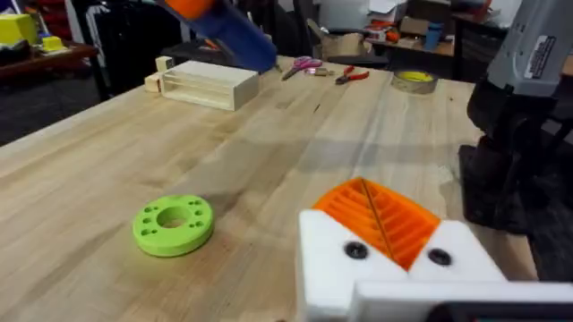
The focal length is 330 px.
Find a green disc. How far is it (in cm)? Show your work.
Pixel: (174, 220)
Edges: (132, 225), (213, 225)
Size in pixels = 213 - 132 = 81 px
Real size ≈ 8.8 cm
Depth = focal length * real size / size in pixels = 330 * 8.8 / 81 = 35.9 cm
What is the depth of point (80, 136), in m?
0.57
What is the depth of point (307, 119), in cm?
64.8
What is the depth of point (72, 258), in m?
0.35
